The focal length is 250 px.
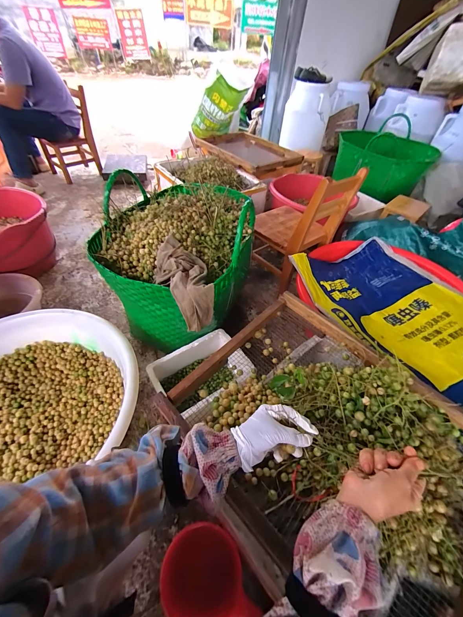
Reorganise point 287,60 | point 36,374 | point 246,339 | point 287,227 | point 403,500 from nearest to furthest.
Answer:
point 403,500 < point 246,339 < point 36,374 < point 287,227 < point 287,60

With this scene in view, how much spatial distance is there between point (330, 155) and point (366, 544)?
7.406 ft

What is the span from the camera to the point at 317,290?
929mm

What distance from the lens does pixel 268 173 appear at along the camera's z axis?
1.465 meters

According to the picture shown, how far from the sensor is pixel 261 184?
1.337 meters

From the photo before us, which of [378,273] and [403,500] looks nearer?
[403,500]

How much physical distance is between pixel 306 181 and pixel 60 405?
159.3cm

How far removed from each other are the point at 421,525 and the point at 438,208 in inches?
73.58

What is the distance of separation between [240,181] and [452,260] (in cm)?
103.3

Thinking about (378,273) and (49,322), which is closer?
(49,322)

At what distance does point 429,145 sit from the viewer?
5.203 ft

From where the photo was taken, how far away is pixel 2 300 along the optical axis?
3.374 ft

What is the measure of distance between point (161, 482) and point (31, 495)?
0.136 m

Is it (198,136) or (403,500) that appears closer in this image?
(403,500)

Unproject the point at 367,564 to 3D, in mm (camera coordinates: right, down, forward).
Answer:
(143, 270, 264)

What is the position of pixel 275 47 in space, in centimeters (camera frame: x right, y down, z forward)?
(31.7, -187.5, 180.8)

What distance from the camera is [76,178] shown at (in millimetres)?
1879

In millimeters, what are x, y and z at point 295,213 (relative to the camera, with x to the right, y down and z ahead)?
(310, -459, 1211)

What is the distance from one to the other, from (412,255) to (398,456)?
1.021 metres

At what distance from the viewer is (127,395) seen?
662 millimetres

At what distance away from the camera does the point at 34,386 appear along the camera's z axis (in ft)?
2.455

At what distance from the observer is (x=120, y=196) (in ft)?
5.917

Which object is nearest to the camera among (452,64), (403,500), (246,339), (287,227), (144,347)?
(403,500)
